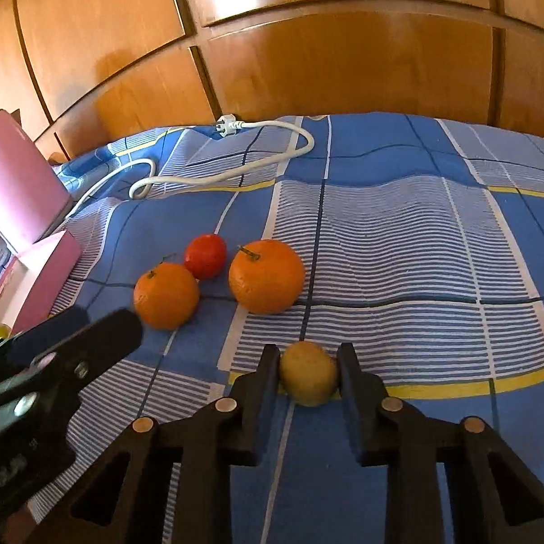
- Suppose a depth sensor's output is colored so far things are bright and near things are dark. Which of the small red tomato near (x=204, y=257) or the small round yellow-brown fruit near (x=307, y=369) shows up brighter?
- The small red tomato.
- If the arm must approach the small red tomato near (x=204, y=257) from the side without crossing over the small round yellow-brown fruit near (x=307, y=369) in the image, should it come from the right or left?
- Left.
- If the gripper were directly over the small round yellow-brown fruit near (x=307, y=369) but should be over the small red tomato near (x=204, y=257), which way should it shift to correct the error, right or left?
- Left.
